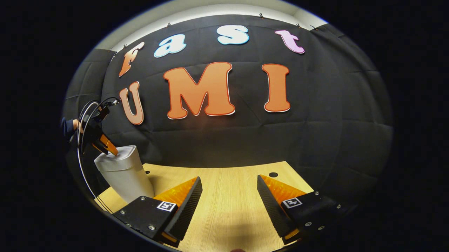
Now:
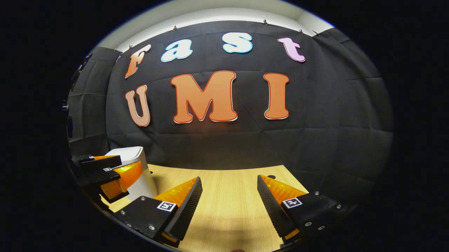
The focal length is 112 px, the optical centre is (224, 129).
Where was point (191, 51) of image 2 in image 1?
[184, 45]
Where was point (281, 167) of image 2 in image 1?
[283, 163]
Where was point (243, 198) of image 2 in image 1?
[244, 198]
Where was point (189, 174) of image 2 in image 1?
[187, 172]
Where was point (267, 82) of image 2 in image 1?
[266, 73]
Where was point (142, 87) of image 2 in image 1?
[134, 84]
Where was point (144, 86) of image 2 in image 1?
[137, 83]
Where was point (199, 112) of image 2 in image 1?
[194, 107]
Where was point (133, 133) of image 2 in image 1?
[128, 132]
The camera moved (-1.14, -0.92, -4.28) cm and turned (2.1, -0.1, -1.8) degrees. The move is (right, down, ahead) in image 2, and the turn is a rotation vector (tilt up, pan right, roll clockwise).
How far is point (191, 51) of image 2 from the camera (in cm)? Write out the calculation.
Match in image 1: (184, 45)
Lens distortion: too large to triangulate
Estimated depth ≈ 50.5 cm
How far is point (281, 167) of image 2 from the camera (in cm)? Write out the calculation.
Match in image 1: (283, 163)
Lens distortion: too large to triangulate
Estimated depth ≈ 66.9 cm
